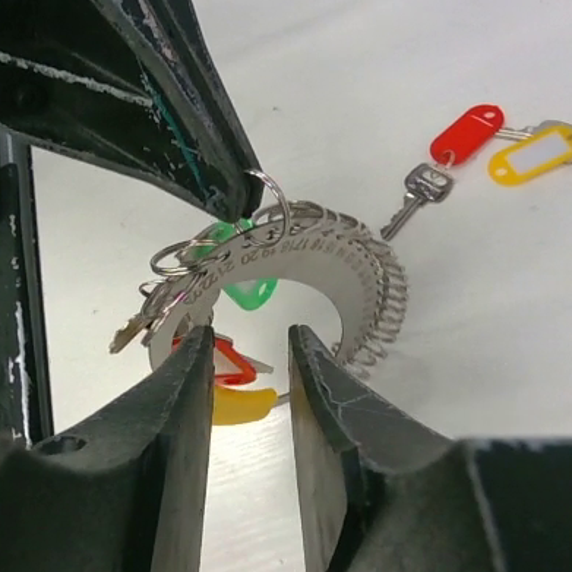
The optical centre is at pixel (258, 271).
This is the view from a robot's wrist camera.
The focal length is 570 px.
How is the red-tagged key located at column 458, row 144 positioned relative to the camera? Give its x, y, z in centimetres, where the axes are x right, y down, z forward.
(11.1, -7.1, 31.7)
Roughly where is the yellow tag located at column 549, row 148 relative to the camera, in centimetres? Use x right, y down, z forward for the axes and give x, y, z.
(15.4, -6.5, 30.1)
